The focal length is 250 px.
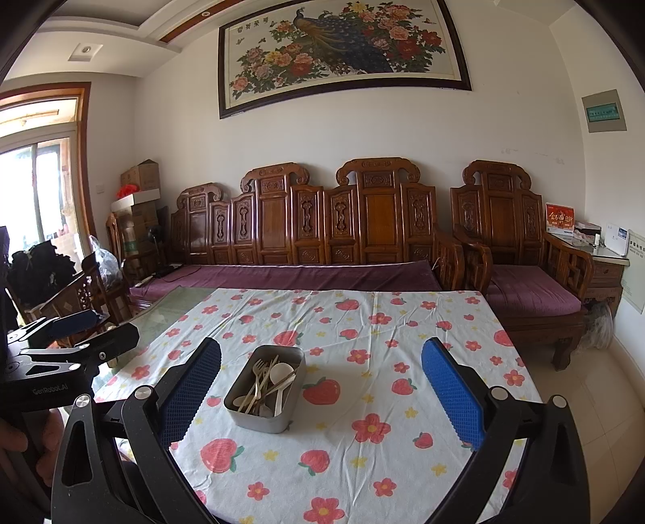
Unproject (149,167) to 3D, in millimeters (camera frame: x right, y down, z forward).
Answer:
(-1581, -963, 1735)

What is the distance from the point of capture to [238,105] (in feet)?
4.815

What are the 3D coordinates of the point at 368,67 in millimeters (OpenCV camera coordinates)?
(305, -1316, 1171)

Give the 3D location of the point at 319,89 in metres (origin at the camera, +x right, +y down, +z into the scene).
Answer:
(-0.008, -1.195, 1.310)

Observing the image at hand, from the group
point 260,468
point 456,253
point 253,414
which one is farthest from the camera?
point 456,253

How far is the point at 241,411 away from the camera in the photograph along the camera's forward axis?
15.91 inches

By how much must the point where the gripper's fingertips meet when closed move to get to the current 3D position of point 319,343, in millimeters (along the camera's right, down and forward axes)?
(-7, 154, 513)

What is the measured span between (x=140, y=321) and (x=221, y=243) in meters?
1.055

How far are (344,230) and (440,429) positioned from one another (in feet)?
4.241

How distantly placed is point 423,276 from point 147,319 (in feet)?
4.292

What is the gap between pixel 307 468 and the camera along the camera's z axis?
1.016ft

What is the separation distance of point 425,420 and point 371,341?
278mm

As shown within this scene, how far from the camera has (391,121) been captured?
4.271ft

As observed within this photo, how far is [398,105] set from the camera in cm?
124.9

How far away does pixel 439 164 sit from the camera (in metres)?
1.313

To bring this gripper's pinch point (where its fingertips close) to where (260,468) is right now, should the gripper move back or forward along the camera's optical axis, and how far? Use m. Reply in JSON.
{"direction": "forward", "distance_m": 0.180}

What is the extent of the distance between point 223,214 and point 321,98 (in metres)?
1.090

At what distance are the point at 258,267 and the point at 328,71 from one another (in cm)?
142.6

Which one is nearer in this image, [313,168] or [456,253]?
[456,253]

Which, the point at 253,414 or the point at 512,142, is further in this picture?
the point at 512,142

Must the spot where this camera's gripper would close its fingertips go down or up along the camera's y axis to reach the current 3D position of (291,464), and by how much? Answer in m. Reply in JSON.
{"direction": "down", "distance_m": 0.282}

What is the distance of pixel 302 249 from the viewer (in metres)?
1.604

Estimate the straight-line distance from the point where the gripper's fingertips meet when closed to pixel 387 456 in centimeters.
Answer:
34.4

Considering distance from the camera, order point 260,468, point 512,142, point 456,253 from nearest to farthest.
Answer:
1. point 260,468
2. point 456,253
3. point 512,142

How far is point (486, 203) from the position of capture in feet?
4.058

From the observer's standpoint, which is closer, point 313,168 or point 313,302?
point 313,302

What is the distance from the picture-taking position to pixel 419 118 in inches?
48.93
